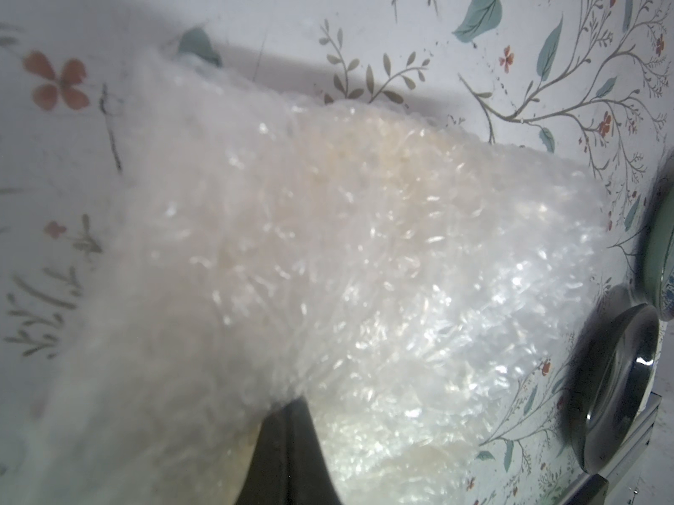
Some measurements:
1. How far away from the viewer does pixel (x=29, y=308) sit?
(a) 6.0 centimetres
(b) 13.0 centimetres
a
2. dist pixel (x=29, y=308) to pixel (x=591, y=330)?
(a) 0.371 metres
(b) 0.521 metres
a
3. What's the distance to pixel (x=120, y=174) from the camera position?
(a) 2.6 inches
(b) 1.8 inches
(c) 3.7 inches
a
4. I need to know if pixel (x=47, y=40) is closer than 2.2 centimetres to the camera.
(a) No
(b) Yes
a
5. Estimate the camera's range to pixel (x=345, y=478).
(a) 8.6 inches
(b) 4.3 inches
b
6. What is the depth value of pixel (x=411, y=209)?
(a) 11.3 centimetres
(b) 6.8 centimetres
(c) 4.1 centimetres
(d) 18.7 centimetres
a
